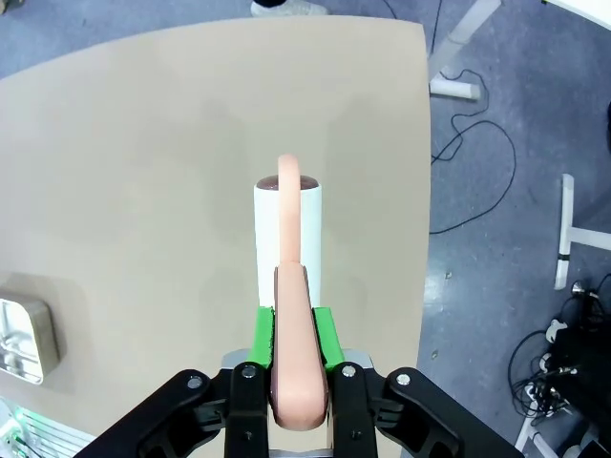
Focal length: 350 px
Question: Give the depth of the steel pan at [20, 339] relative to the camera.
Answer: 41 cm

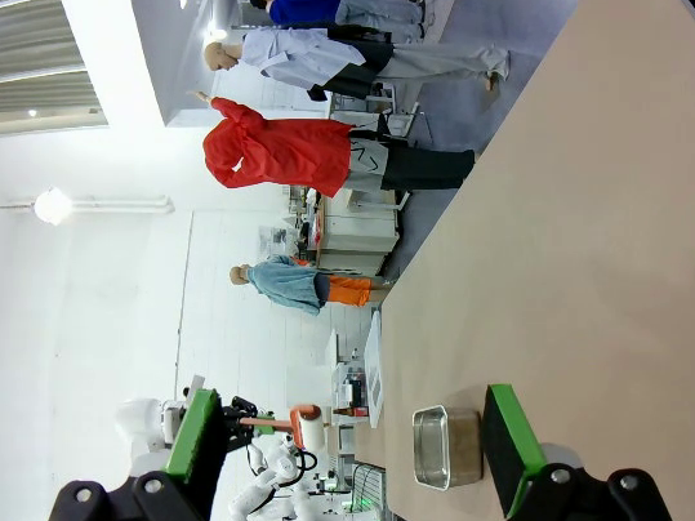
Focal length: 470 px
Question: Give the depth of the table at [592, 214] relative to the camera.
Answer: 40 cm

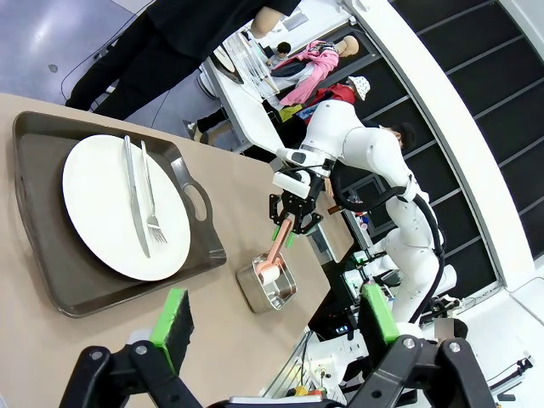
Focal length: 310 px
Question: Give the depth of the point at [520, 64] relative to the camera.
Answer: 282 cm

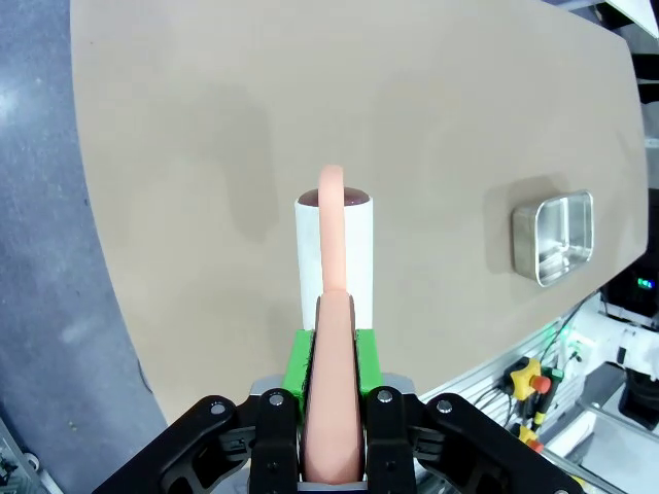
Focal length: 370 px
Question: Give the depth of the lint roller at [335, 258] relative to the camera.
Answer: 17 cm

